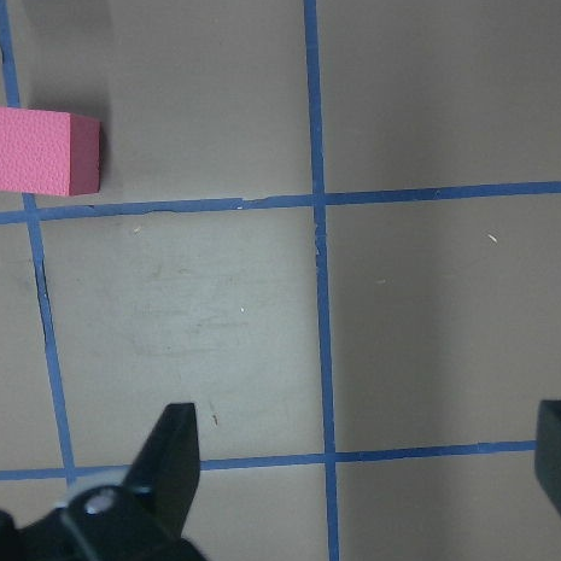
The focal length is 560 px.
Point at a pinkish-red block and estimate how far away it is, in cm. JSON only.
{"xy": [42, 152], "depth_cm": 40.1}
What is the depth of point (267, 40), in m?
0.446
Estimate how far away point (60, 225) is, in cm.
47.2
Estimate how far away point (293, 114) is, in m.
0.458
